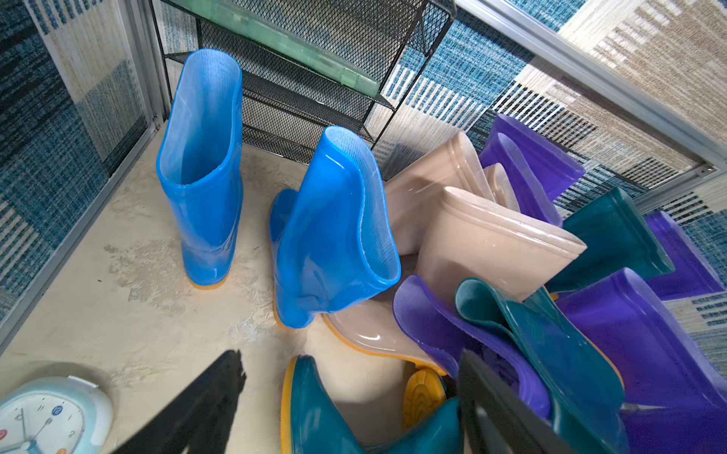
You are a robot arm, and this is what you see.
The gap between the jaw tips and the bright blue rubber boot at (200, 209) is about 6 inches.
